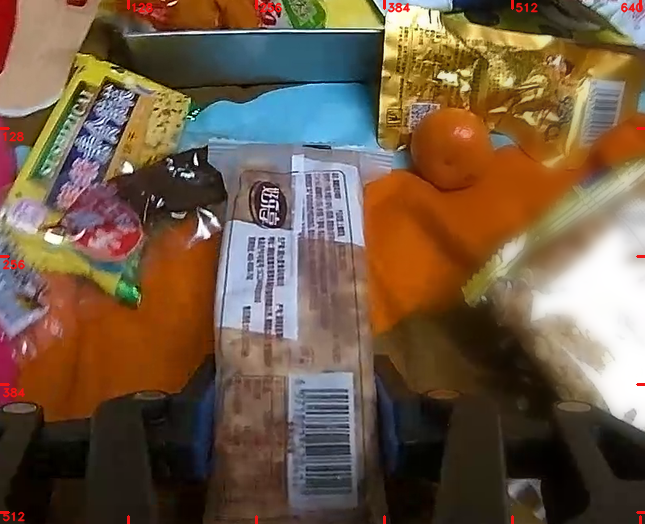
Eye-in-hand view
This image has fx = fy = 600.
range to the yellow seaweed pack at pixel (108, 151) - 21 cm.
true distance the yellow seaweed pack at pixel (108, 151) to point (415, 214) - 12 cm.
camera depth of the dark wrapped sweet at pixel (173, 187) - 20 cm.
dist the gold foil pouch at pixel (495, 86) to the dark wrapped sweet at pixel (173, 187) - 14 cm.
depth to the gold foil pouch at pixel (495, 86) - 24 cm.
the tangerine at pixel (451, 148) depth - 23 cm.
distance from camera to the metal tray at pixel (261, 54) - 25 cm.
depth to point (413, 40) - 23 cm.
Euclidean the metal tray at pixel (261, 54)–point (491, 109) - 10 cm.
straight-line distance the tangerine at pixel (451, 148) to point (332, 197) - 9 cm.
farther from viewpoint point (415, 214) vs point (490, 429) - Point (415, 214).
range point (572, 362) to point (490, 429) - 7 cm.
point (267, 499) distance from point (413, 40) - 19 cm.
